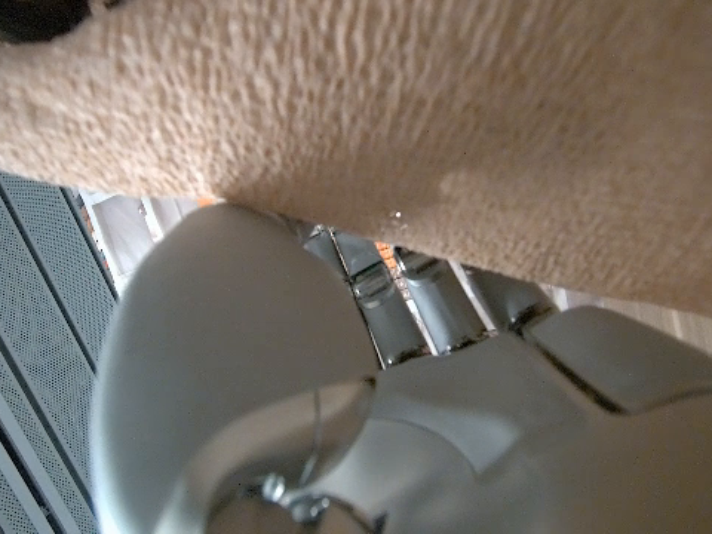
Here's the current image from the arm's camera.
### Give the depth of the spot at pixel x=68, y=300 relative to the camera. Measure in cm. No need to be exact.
118 centimeters, roughly.

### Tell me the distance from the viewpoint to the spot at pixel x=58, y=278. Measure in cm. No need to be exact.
Maybe 118 centimeters.

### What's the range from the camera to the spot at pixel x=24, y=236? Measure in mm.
Looks like 1137 millimeters.

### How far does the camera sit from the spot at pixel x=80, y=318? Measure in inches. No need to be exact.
Depth: 47 inches.

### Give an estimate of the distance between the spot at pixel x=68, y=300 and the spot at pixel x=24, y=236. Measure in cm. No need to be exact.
Close to 24 centimeters.

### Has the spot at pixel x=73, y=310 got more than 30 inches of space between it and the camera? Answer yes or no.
Yes.

